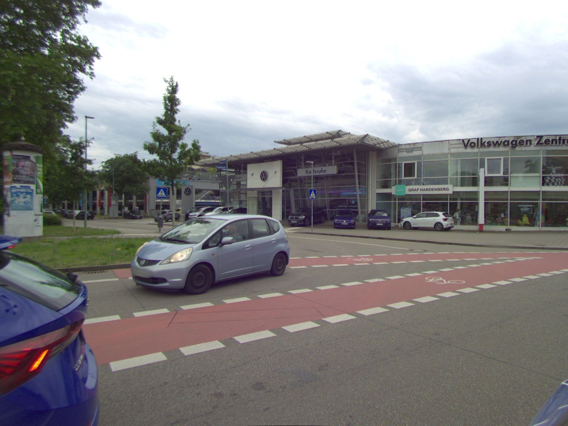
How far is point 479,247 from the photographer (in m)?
16.0

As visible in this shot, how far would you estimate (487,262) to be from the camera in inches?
427

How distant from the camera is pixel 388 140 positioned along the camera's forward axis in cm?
3034

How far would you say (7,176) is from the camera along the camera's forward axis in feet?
49.8

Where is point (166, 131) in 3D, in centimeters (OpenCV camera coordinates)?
(-481, -323, 1450)

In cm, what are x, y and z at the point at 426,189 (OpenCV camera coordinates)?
(1221, -191, 2999)

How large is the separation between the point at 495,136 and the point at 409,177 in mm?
7202

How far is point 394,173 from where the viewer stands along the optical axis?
3291 cm

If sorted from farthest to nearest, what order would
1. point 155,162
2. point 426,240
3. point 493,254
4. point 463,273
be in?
point 426,240
point 155,162
point 493,254
point 463,273

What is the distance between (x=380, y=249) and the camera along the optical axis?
1495 cm

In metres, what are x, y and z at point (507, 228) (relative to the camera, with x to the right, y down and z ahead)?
(17.67, 1.21, 27.50)

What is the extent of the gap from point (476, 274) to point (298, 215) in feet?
75.3

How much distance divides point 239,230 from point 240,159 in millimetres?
32843

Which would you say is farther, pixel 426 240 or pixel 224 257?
pixel 426 240

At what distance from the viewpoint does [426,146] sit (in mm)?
30122

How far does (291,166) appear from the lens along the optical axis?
1482 inches

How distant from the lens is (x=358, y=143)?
98.7 ft

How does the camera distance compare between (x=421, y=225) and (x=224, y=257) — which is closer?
(x=224, y=257)

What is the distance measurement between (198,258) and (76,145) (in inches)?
786

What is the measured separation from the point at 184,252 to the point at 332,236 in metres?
16.2

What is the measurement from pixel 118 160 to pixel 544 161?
195 feet

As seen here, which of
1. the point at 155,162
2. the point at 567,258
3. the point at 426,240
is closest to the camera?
the point at 567,258

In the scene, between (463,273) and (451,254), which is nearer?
(463,273)
